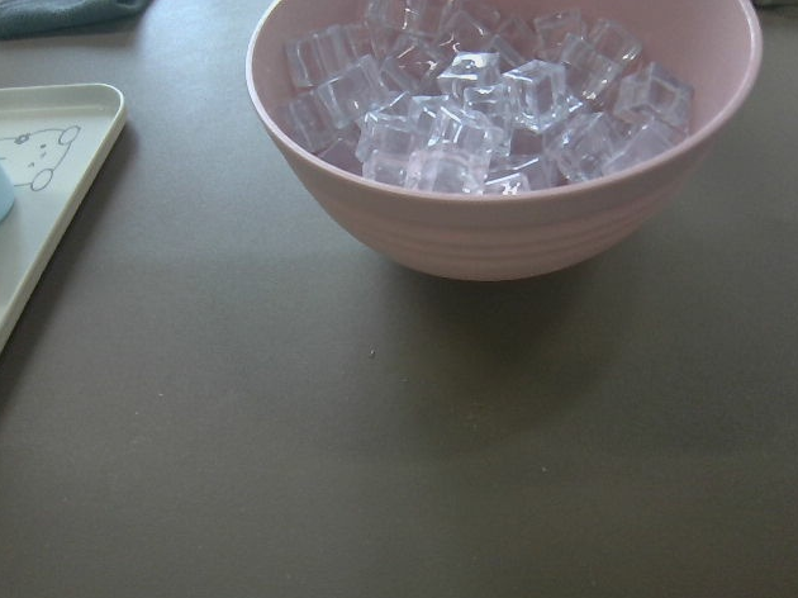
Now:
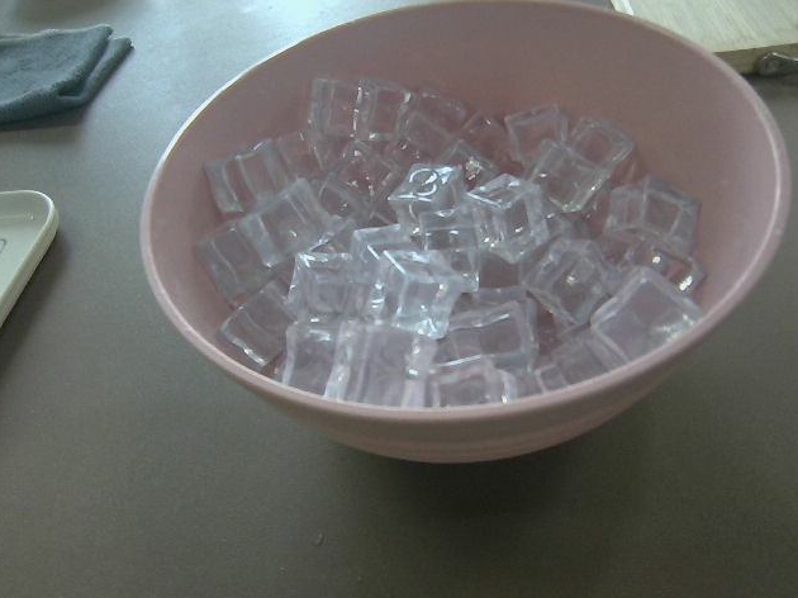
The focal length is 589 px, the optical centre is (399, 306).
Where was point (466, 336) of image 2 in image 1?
[503, 175]
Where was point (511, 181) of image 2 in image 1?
[540, 64]
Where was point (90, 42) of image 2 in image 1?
out of view
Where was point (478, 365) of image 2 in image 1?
[518, 180]
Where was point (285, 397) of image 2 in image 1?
[371, 187]
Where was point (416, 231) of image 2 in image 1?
[460, 103]
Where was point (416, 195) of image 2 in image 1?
[460, 75]
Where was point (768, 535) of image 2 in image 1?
[730, 352]
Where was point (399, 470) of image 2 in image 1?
[436, 305]
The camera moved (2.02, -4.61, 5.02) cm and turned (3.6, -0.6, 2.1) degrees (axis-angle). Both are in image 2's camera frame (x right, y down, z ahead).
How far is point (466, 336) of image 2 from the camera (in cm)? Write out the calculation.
In image 1: (503, 175)
Lens distortion: small
Corrected for the turn = (503, 175) rotated by (-3.6, 0.6, -2.1) degrees = (504, 209)
Parallax in y = 209 − 336 = -127 px
Pixels from centre = 209 − 306 = -97 px
Depth = (focal length × move down − pixels from centre × move ahead) ÷ parallax = (589 × (-4.61) − (-97) × 5.02) ÷ (-127) = (-2715.29 − (-486.94)) ÷ (-127) = -2228.35 ÷ (-127) = 17.5 cm
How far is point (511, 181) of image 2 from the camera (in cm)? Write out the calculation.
In image 1: (540, 64)
Lens distortion: small
Corrected for the turn = (540, 64) rotated by (-3.6, 0.6, -2.1) degrees = (535, 101)
Parallax in y = 101 − 181 = -80 px
Pixels from centre = 101 − 306 = -205 px
Depth = (focal length × move down − pixels from centre × move ahead) ÷ parallax = (589 × (-4.61) − (-205) × 5.02) ÷ (-80) = (-2715.29 − (-1029.1)) ÷ (-80) = -1686.19 ÷ (-80) = 21.1 cm
